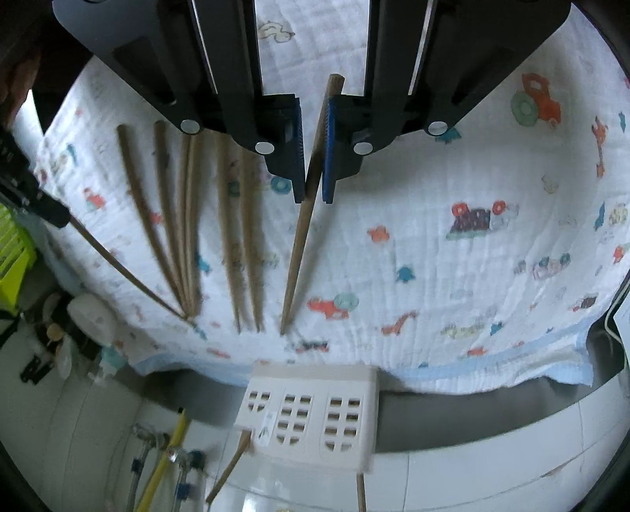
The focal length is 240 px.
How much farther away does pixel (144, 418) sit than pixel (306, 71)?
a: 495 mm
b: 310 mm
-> b
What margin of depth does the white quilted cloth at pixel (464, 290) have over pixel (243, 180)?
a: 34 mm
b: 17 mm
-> a
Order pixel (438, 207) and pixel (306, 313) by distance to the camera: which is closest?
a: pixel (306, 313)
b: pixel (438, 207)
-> b
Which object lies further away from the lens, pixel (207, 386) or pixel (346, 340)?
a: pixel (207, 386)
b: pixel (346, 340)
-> a
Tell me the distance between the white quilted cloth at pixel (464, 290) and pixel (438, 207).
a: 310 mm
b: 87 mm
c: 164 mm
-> b
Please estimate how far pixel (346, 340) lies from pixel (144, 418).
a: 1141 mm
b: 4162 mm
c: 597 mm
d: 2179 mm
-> c
